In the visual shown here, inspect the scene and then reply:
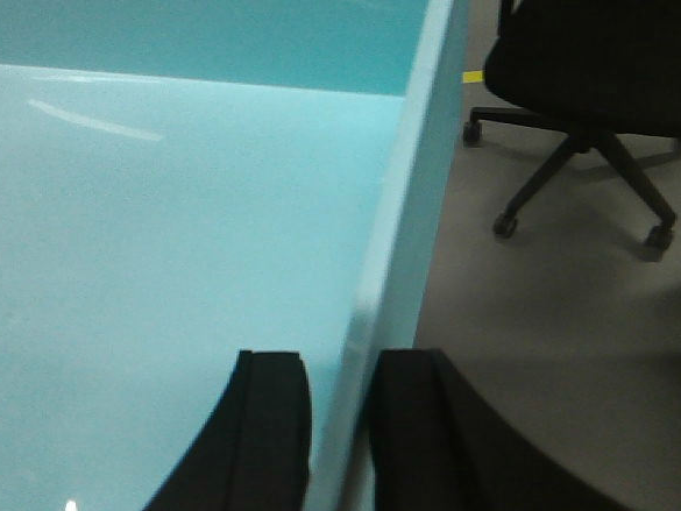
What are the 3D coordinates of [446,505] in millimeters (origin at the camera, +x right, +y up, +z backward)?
(14, -34, -80)

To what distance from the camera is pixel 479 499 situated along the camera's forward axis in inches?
2.90

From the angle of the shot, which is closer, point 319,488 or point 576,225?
point 319,488

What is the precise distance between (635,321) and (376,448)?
4.194 ft

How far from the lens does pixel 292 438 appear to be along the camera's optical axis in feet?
0.284

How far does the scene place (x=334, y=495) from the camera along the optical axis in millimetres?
114

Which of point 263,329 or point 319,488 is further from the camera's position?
point 263,329

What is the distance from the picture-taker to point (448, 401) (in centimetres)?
9.4

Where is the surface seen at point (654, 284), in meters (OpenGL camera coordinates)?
(0.725, -0.067, -1.351)

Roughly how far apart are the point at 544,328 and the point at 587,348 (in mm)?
78

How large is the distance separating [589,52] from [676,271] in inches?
22.03

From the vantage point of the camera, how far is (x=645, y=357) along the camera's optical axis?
115.4cm

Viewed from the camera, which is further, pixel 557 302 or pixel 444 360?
pixel 557 302

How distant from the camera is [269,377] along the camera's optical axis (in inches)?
3.95

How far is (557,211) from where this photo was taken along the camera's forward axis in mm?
1499

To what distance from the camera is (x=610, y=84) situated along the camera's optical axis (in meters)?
1.356

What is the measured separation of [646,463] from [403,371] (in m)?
1.143

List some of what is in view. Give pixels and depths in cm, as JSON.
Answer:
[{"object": "black office chair", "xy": [594, 42], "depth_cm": 142.2}]
